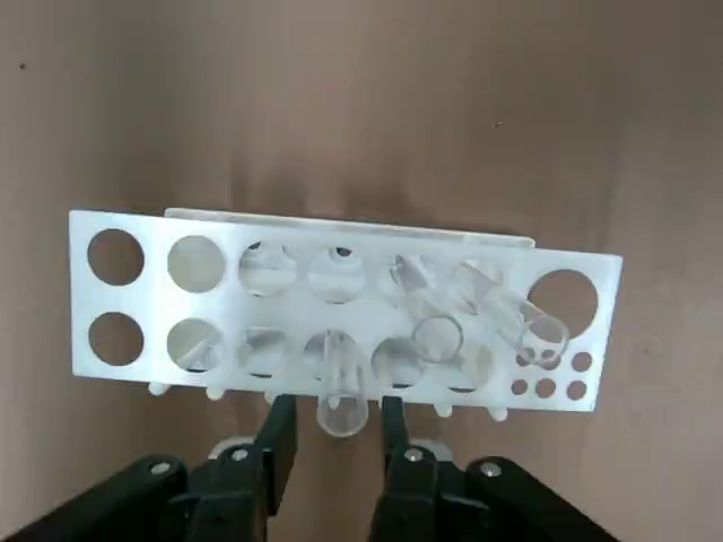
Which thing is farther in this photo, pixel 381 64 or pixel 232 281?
pixel 381 64

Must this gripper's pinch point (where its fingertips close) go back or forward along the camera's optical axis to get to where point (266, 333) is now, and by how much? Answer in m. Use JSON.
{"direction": "forward", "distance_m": 0.026}

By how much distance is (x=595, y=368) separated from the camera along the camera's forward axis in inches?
7.29

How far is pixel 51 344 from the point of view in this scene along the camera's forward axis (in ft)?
0.916

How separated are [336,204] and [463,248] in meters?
0.112

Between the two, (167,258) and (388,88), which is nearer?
(167,258)

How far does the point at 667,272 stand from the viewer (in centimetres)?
27.6

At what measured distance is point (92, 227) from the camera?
17.1 cm

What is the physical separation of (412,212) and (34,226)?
0.761 ft

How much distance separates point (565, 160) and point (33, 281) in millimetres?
337

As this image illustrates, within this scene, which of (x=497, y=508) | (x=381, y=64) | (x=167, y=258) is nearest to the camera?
(x=497, y=508)

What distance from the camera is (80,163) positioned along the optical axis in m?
0.260

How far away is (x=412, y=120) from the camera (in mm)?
258

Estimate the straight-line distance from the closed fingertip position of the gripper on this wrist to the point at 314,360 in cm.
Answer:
3.2

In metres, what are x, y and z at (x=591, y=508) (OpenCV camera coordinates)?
(0.160, 0.163, 0.305)

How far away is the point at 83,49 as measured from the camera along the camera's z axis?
24.9 centimetres

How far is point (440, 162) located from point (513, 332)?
0.130 m

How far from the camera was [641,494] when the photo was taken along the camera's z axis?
304 mm

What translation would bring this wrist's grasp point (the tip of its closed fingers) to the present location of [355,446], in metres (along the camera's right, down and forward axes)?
(0.003, 0.063, 0.138)

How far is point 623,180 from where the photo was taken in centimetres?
26.6

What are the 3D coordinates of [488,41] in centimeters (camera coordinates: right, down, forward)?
(7.2, -13.6, 25.1)

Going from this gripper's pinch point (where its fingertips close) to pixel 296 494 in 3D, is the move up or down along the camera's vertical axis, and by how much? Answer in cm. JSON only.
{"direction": "down", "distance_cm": 9.8}

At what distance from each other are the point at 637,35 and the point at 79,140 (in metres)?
0.332

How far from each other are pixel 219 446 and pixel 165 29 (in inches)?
9.78

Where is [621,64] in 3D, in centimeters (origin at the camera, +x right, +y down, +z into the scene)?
(15.1, -12.4, 25.4)

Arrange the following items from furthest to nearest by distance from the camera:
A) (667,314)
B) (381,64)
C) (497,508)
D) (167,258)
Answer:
(667,314) → (381,64) → (167,258) → (497,508)

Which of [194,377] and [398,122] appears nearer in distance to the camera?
[194,377]
